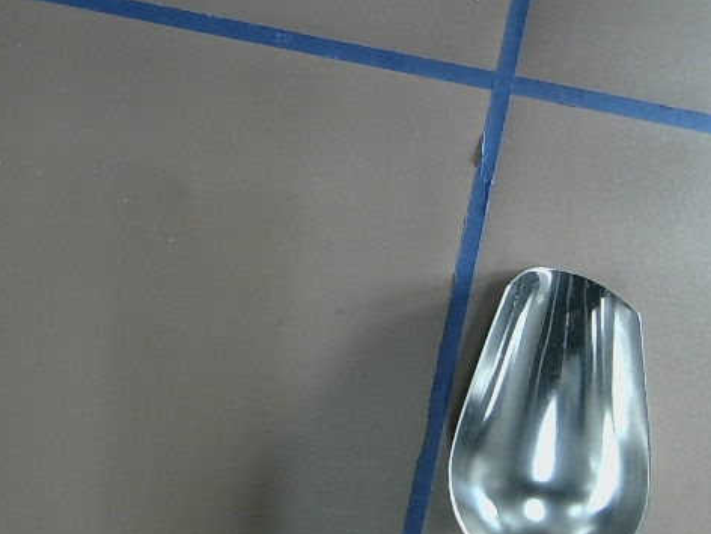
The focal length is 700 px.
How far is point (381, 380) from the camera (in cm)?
36.9
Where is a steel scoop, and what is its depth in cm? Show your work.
Location: (549, 453)
Edge pixels: (460, 417), (646, 417)
Apparent size = 646 - 460 = 186 px
Physical size ≈ 9.6 cm
Distance from the camera = focal length · physical size / apparent size = 700 · 9.6 / 186 = 36.1 cm
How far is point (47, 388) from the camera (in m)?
0.371
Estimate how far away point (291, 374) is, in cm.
37.0
